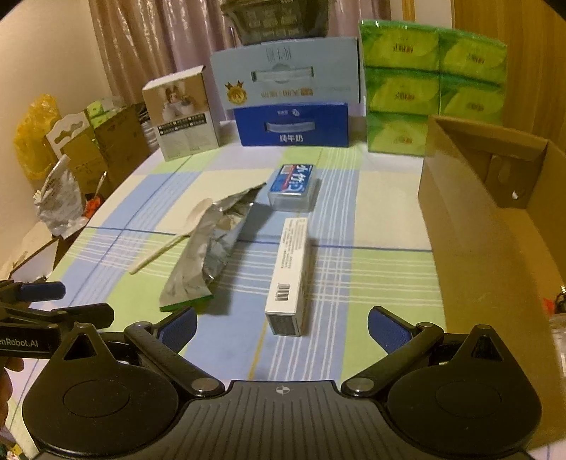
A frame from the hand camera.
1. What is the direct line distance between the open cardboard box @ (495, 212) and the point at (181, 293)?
Roughly 27.2 cm
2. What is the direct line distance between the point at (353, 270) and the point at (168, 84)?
Roughly 48.3 cm
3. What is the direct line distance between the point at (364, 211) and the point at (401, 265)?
Roughly 9.9 cm
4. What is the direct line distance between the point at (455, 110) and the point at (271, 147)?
Roughly 36.3 cm
